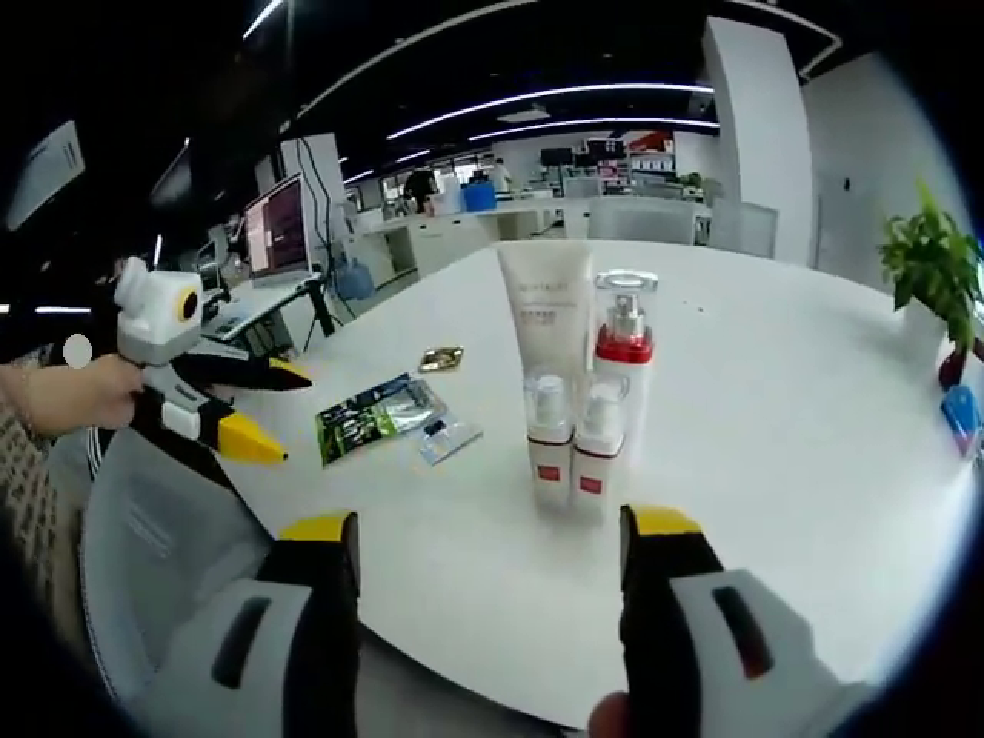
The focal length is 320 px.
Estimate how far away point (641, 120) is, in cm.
394.7
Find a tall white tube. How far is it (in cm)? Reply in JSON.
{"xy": [543, 319], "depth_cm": 20.5}
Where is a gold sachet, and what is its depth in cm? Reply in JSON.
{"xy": [440, 359], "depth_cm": 47.4}
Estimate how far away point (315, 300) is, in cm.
76.9
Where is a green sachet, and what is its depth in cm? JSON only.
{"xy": [369, 415], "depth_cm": 37.5}
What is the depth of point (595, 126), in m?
4.414
